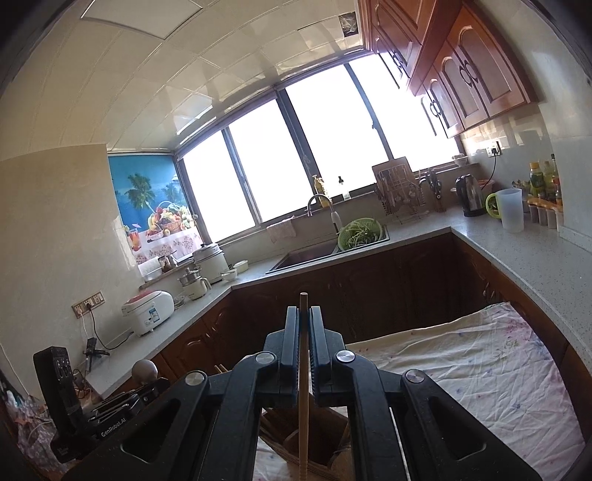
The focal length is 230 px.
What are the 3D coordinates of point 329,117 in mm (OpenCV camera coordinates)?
(243, -1158, 1676)

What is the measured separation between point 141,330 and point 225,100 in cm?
198.5

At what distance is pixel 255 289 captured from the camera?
146.2 centimetres

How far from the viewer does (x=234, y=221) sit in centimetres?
223.2

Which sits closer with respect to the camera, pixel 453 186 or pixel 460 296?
pixel 460 296

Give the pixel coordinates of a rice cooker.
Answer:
(148,311)

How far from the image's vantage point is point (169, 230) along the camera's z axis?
1901mm

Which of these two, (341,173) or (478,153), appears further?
(341,173)

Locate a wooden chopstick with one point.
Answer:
(303, 370)

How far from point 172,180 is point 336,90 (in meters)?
1.840

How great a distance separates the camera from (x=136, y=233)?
5.044 ft

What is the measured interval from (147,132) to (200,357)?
6.202ft

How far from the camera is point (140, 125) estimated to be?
1.303 metres

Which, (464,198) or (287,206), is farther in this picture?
(287,206)

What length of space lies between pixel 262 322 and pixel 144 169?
180.2cm

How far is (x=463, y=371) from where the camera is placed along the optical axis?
1.052 feet

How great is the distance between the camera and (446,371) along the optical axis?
1.130 ft

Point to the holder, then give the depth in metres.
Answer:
[323,434], 0.241 metres

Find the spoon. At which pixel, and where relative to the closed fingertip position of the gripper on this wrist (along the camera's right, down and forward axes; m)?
(144, 370), offset (-0.179, 0.096, 0.059)

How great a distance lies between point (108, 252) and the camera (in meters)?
1.179

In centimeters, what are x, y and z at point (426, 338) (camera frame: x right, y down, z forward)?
(29.4, 19.7, 44.9)
